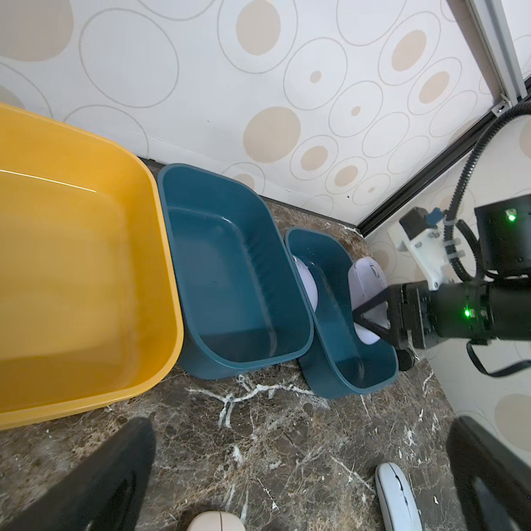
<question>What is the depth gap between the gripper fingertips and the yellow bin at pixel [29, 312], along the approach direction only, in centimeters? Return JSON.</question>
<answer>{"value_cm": 13.5}</answer>
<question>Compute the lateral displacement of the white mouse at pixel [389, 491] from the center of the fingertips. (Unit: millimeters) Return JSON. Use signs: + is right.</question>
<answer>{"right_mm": 112}</answer>
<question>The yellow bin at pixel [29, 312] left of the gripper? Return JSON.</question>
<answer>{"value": true}</answer>
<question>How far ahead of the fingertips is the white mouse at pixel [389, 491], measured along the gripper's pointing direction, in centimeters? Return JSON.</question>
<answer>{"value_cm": 14.7}</answer>
